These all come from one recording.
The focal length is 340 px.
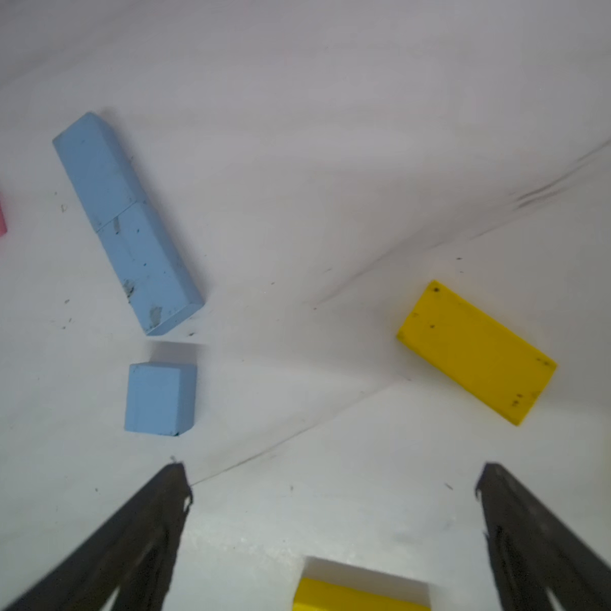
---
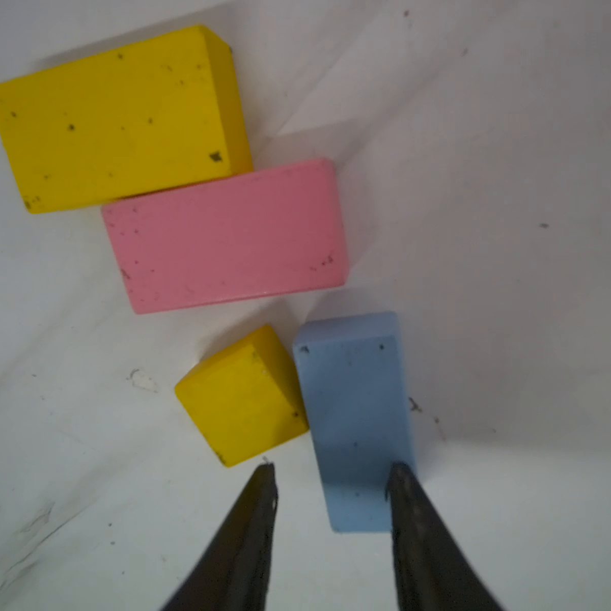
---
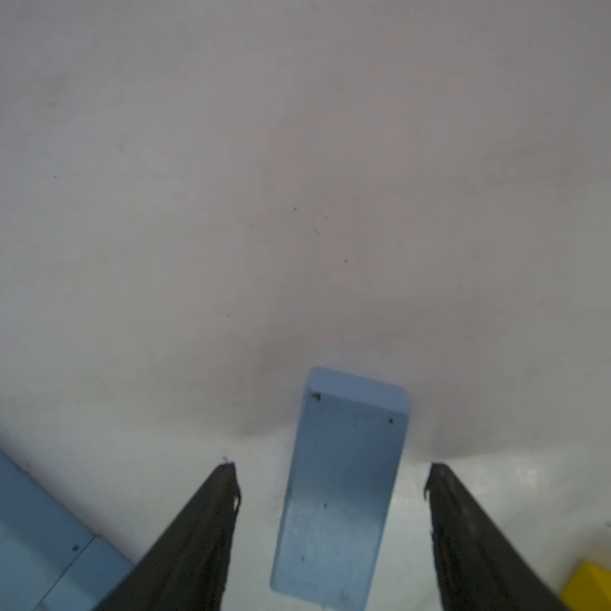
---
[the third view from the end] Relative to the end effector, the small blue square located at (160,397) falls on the left.
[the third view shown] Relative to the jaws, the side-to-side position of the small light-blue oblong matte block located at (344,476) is 3 millimetres right.
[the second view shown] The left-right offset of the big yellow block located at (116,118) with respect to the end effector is 52 millimetres left.
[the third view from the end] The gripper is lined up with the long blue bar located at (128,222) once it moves 106 millimetres left and 39 millimetres up.
